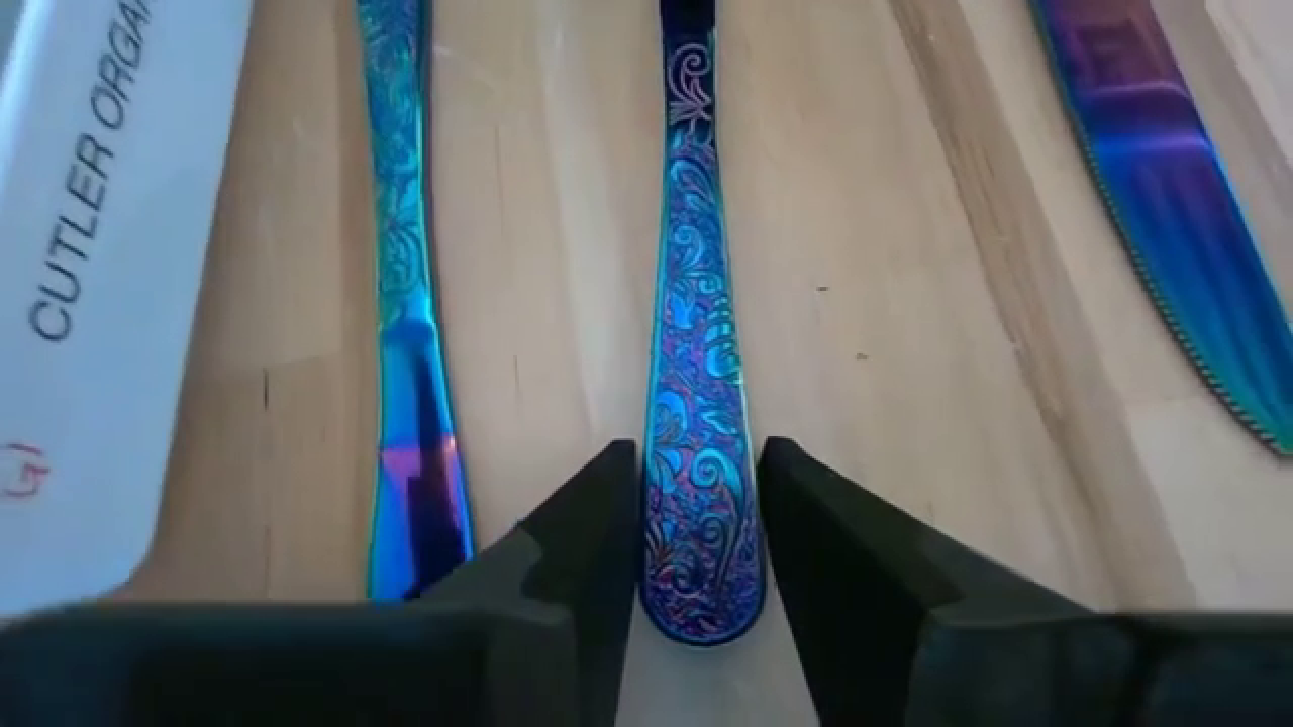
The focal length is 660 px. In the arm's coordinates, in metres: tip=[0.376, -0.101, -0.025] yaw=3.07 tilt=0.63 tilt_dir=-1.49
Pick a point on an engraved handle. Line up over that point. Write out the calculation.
Engraved handle: at (695, 404)
Where the gripper would land: (706, 472)
Gap right in the image ≈ -0.002 m
Gap up in the image ≈ 0.009 m
Image right, in the arm's axes = (cos(yaw), sin(yaw)) = (cos(3.07), sin(3.07)) = (-0.997, 0.072)
Image up, in the arm's axes = (-sin(yaw), cos(yaw)) = (-0.072, -0.997)
Move = gap right × image right + gap up × image up = -0.002 × (-0.997, 0.072) + 0.009 × (-0.072, -0.997) = (0.001, -0.009) m
Target = tip + move = (0.376, -0.101) + (0.001, -0.009) = (0.377, -0.110) m
Length of the move = √(0.001² + (-0.009)²) = 0.009 m
Already lined up (within 0.02 m)? 0.009 < 0.02, so yes
